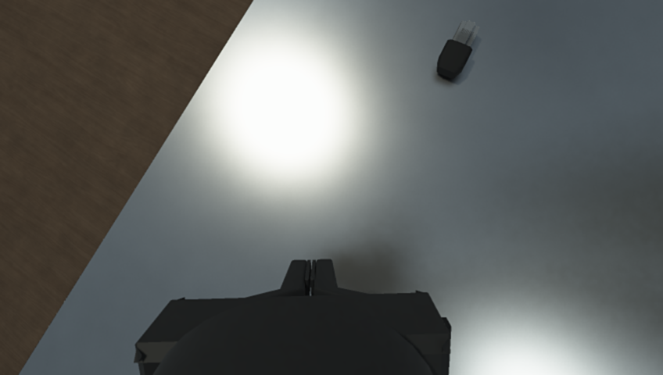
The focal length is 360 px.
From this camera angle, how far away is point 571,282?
20.2 centimetres

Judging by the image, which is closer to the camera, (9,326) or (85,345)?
(85,345)

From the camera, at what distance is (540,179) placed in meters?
0.211

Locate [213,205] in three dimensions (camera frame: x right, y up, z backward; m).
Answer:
(-0.079, -0.012, -0.240)

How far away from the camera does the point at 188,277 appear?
0.237m

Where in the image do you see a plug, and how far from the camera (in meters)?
(457, 50), 0.217 meters

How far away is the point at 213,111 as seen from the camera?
0.249 m

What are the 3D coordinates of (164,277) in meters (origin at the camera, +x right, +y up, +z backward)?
(-0.112, -0.060, -0.239)

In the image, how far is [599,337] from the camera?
0.643ft

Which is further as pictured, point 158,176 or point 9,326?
point 9,326

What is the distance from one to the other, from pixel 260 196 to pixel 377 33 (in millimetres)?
133

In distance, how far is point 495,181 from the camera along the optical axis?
21.5 cm

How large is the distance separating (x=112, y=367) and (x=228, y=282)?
0.320 ft

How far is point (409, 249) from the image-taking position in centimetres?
21.7

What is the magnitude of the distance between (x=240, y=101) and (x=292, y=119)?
0.040 metres

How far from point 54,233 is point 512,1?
1.149 meters

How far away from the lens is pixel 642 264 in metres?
0.197
